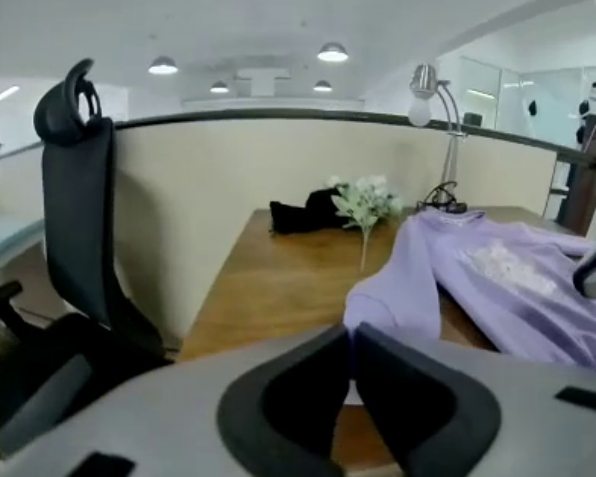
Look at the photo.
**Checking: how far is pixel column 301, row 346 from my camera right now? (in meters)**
0.092 m

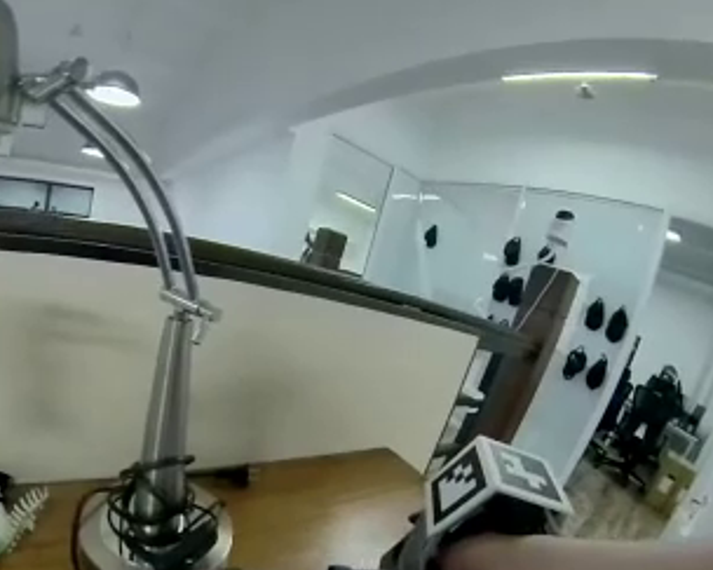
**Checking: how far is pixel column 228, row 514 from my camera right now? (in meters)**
0.320 m

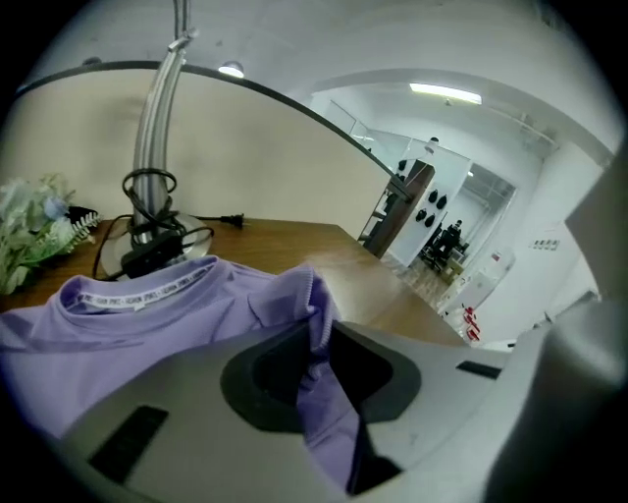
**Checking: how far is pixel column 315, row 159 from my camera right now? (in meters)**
0.322 m

